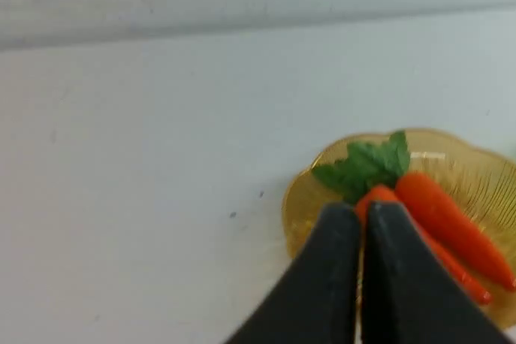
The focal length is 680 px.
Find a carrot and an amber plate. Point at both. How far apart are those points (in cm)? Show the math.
Carrot: pixel (439, 215), depth ≈ 58.7 cm
Amber plate: pixel (485, 181), depth ≈ 66.5 cm
Difference in the image plane ≈ 5.9 cm
Depth difference = 66.5 - 58.7 = 7.8 cm
Straight-line distance = √(difference in the image plane² + depth difference²) = √(5.9² + 7.8²) = 9.8 cm
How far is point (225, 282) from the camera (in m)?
0.577
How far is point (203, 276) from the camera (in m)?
0.581
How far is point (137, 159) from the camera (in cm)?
69.2
